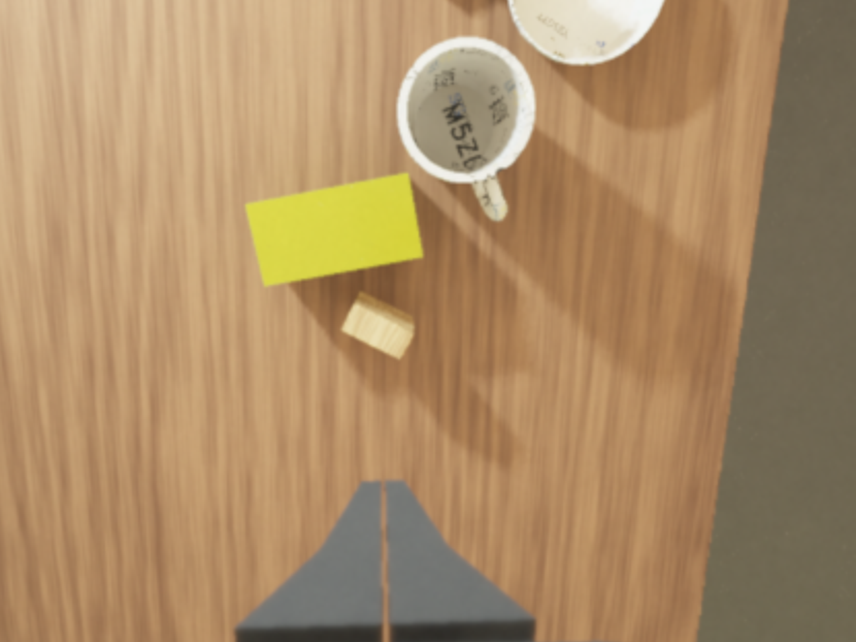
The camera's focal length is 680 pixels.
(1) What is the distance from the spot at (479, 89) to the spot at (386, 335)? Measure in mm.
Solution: 186 millimeters
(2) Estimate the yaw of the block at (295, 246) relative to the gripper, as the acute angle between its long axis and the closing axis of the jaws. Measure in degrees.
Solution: 10°
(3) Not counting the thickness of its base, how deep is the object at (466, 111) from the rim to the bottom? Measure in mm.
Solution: 99 millimeters
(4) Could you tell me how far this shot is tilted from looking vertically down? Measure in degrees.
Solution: 11°
